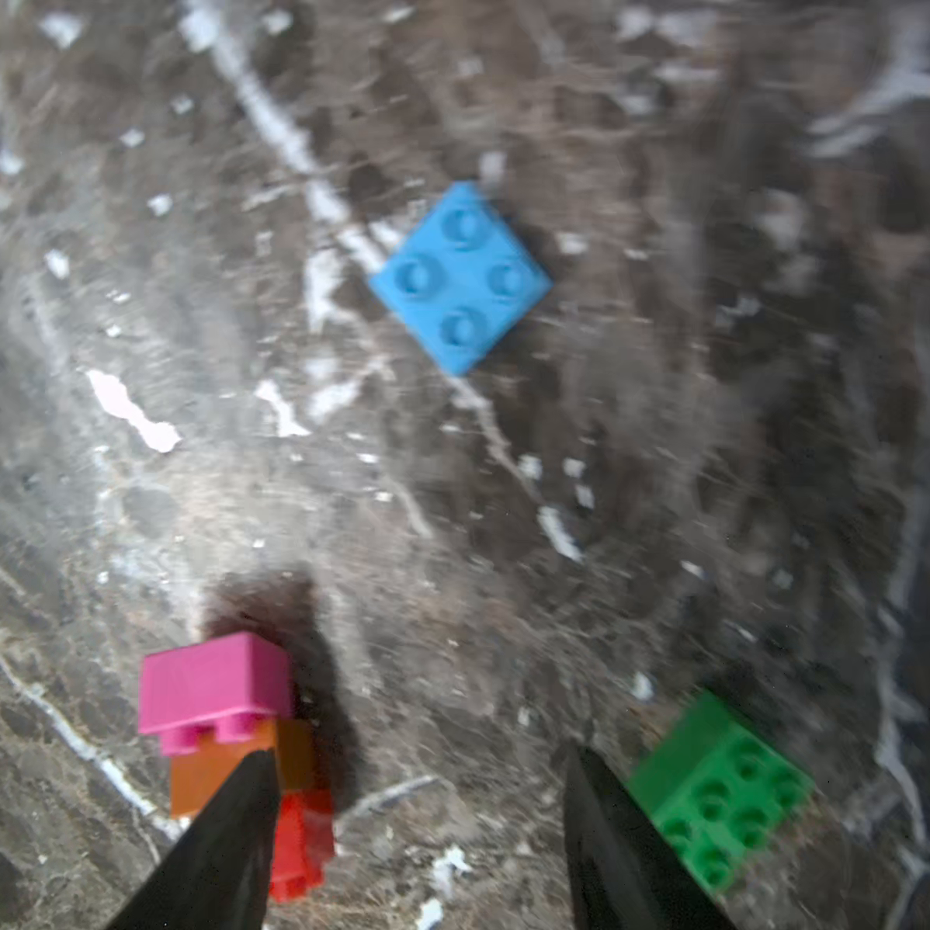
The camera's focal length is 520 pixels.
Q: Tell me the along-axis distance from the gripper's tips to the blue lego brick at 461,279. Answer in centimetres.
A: Roughly 8 cm.
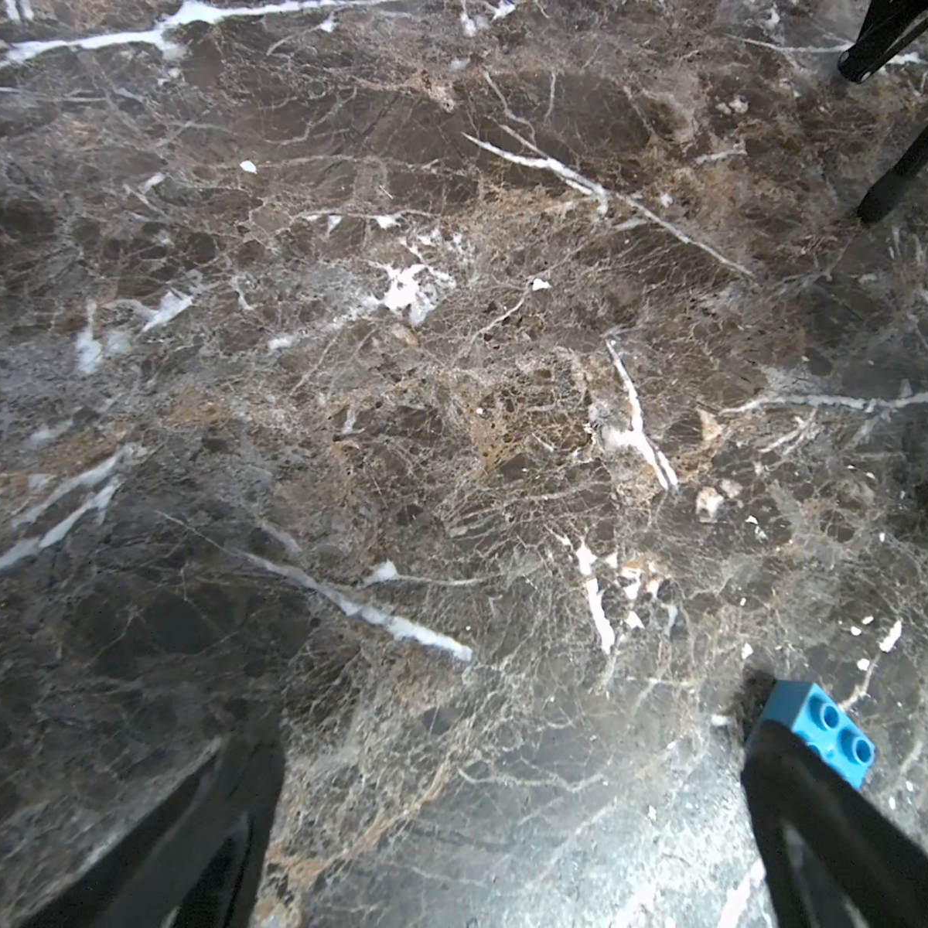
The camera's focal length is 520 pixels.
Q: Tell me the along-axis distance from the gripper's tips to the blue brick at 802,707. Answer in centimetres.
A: Roughly 7 cm.
